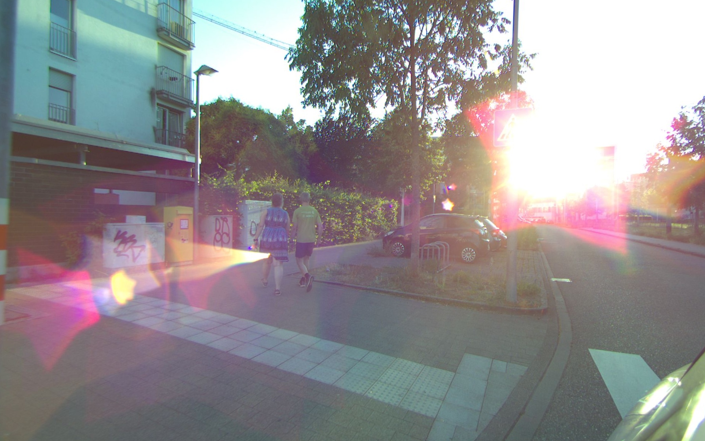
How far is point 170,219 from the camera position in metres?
8.38

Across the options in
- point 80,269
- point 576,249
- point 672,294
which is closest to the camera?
point 80,269

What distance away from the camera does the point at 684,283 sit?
8.61 metres

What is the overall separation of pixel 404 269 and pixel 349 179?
49.8ft

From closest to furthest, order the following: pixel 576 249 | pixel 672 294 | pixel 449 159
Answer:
pixel 672 294 < pixel 576 249 < pixel 449 159

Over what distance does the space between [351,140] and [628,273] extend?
46.1 ft

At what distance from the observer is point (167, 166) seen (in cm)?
966

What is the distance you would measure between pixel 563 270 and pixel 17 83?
12052mm

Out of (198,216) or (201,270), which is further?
(198,216)

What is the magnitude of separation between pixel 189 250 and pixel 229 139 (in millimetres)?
7771

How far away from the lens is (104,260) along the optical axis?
7207 mm

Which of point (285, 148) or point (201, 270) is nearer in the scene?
point (201, 270)

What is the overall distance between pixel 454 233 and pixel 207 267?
24.2 ft

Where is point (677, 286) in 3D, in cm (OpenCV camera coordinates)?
(710, 137, 833)

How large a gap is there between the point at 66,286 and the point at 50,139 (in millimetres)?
2649

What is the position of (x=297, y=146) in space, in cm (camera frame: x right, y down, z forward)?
(-250, -323, 1714)

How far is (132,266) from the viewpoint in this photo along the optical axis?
24.5ft

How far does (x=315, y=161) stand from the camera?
66.1 ft

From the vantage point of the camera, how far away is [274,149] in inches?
661

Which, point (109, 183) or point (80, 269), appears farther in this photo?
point (109, 183)

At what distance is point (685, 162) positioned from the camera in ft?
76.2

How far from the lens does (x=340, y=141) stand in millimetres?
19853

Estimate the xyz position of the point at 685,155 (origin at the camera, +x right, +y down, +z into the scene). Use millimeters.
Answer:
(20934, -3920, 23821)
